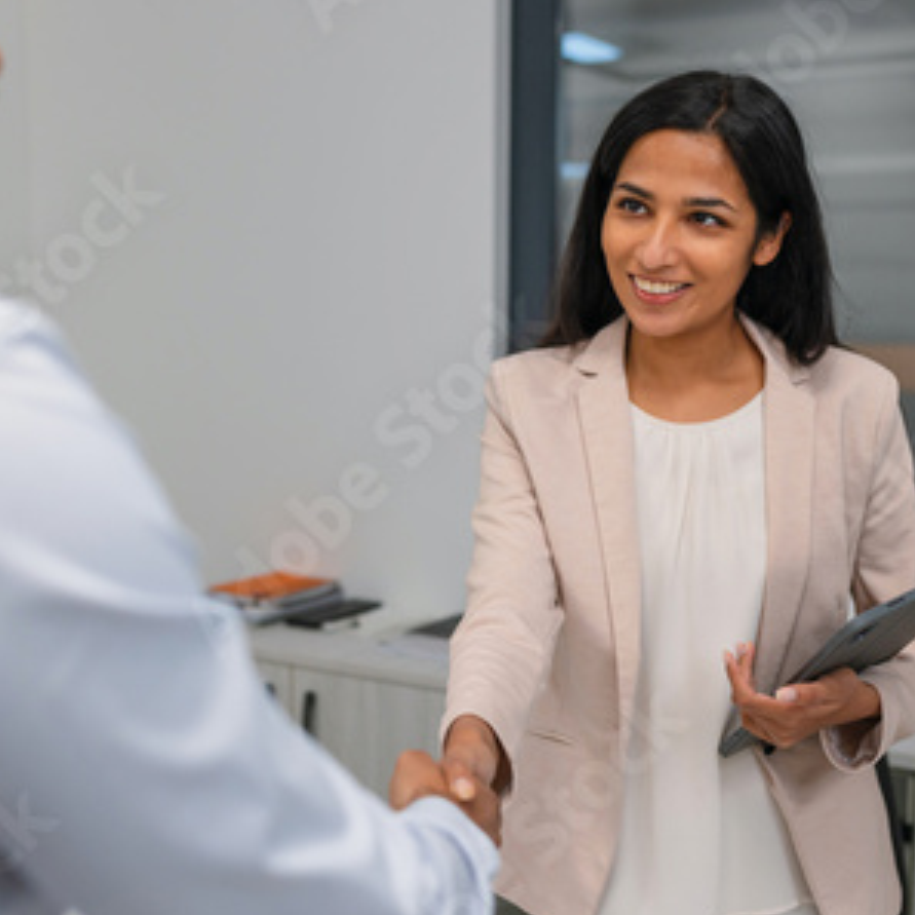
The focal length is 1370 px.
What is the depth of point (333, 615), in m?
2.912
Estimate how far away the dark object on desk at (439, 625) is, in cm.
284.4
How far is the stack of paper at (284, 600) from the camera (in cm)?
297.7
